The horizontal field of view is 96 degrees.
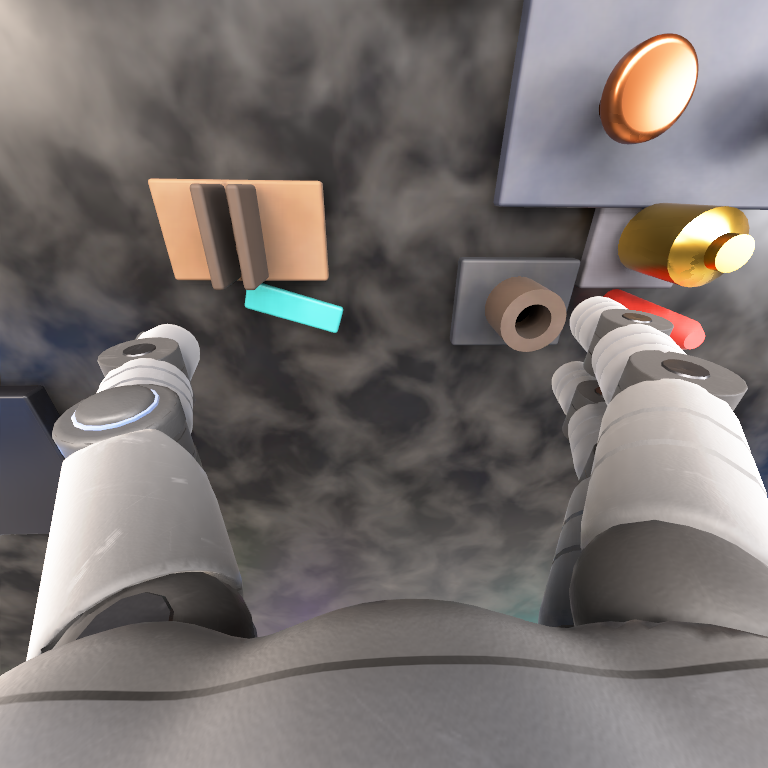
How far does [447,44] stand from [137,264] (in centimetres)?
20.2

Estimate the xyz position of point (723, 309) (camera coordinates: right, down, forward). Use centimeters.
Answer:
(23.0, -5.0, 23.2)

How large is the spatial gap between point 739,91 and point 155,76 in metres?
0.279

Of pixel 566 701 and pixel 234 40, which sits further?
pixel 234 40

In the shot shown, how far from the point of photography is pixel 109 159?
0.587 ft

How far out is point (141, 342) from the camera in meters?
0.126

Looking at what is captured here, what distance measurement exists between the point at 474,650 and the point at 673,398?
0.069 metres

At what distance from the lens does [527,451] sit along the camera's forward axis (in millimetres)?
289

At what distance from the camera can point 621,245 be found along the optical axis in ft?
0.637

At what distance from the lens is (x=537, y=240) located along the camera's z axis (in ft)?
0.677

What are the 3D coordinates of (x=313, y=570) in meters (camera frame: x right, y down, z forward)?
(-0.074, 0.196, 0.362)

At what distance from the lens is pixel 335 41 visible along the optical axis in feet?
0.524

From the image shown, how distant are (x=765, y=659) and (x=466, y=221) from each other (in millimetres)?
207

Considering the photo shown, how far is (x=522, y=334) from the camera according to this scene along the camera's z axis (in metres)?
0.200

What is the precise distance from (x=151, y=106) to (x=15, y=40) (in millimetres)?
58

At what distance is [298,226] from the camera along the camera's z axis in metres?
0.191

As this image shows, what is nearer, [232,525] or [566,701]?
[566,701]

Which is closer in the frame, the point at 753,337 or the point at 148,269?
the point at 148,269

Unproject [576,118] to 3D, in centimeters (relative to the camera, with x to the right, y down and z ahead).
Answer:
(9.4, -12.9, 16.8)

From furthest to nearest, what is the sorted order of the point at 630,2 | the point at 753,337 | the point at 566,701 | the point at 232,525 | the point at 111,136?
the point at 232,525 > the point at 753,337 > the point at 111,136 > the point at 630,2 > the point at 566,701

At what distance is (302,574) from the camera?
36.5cm

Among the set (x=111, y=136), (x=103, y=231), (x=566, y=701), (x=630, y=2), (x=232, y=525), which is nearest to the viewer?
(x=566, y=701)

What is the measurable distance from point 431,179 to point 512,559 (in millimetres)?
363
